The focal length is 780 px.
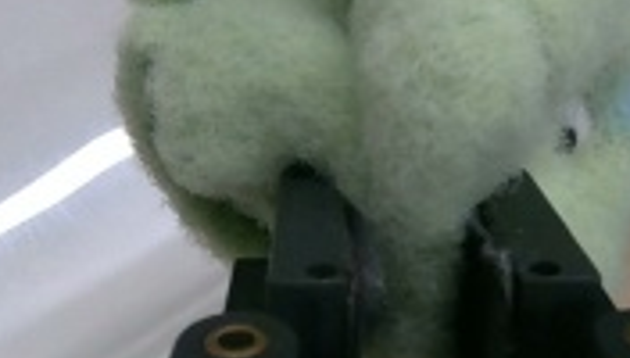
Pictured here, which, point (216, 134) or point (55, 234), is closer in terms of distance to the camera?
point (216, 134)

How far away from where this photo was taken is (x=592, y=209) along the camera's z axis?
0.095 m

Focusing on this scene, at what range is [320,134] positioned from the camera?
3.25 inches

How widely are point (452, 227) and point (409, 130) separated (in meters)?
0.012

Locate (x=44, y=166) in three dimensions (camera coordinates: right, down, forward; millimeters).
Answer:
(-79, -4, 230)

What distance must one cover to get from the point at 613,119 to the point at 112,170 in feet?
0.568

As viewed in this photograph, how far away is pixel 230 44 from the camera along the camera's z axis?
0.085 meters

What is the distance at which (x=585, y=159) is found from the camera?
9.5 cm

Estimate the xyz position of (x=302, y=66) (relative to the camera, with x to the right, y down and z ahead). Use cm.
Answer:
(-0.1, -1.2, 8.3)

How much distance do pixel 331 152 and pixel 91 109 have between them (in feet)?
0.577

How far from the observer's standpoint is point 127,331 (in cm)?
22.0

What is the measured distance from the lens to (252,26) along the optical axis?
0.281 feet

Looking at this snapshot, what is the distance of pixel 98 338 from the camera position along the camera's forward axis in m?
0.217

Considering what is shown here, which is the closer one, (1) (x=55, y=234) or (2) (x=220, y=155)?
(2) (x=220, y=155)

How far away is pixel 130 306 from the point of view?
8.82 inches

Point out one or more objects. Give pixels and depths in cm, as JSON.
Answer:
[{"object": "fleece", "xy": [391, 55], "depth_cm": 7.7}]
